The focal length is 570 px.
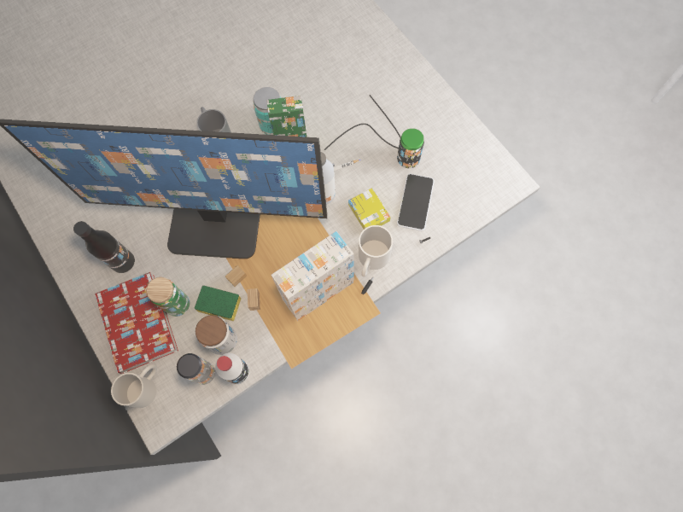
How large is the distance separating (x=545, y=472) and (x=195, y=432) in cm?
118.3

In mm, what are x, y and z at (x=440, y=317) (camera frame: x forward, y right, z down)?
(2117, 366, 230)

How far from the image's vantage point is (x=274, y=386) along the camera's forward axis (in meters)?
2.05

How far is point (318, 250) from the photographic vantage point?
46.43 inches

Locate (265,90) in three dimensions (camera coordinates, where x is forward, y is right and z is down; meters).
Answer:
(1.416, -0.190, -0.412)

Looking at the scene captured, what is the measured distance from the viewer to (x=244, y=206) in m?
1.29

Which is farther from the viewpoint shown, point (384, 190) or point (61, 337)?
point (384, 190)

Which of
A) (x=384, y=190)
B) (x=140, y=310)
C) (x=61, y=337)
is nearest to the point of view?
(x=61, y=337)

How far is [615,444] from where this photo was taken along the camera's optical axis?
1.97m

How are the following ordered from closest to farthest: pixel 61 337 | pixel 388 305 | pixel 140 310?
1. pixel 61 337
2. pixel 140 310
3. pixel 388 305

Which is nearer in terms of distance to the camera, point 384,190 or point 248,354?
point 248,354

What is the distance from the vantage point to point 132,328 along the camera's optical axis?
1.33 meters

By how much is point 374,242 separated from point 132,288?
59.2 centimetres

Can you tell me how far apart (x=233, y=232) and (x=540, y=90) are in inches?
64.02

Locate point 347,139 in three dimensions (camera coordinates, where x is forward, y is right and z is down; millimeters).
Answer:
(1507, 17, -308)

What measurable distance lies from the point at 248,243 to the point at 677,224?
68.42 inches

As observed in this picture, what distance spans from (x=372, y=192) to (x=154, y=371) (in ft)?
2.19

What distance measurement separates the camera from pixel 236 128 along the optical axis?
4.999 feet

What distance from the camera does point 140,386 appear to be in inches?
51.57

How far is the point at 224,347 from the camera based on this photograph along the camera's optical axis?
4.168ft

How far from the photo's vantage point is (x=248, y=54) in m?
1.60

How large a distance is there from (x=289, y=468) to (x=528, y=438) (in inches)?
32.80

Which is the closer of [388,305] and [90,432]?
[90,432]
